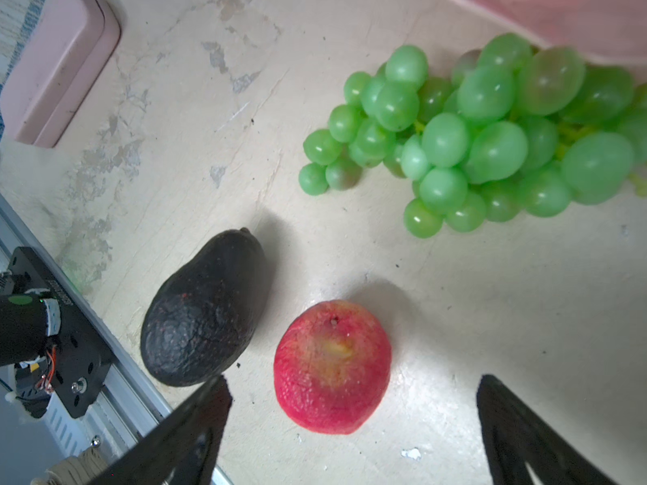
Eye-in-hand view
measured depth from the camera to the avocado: 14.8cm
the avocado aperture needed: 5.9cm
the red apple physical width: 5.4cm
